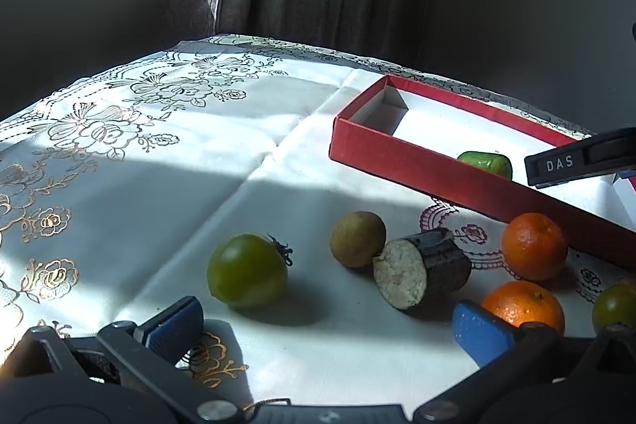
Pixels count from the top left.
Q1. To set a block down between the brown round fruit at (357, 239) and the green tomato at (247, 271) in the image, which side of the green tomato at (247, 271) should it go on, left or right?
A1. Right

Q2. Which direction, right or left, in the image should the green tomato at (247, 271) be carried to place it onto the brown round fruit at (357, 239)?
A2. Right

